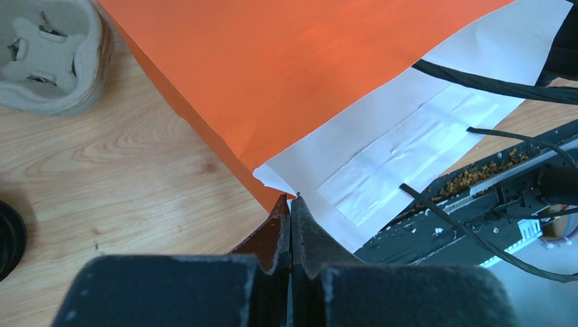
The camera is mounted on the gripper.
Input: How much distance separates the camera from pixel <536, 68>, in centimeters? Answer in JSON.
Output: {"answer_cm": 27.6}
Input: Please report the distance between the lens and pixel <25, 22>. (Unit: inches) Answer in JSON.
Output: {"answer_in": 10.2}
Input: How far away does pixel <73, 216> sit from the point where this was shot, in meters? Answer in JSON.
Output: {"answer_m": 0.298}
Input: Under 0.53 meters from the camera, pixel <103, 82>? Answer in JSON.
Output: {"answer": true}
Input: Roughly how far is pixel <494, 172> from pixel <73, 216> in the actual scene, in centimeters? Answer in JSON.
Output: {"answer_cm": 58.6}
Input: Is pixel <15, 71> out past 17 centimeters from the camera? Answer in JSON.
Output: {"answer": true}
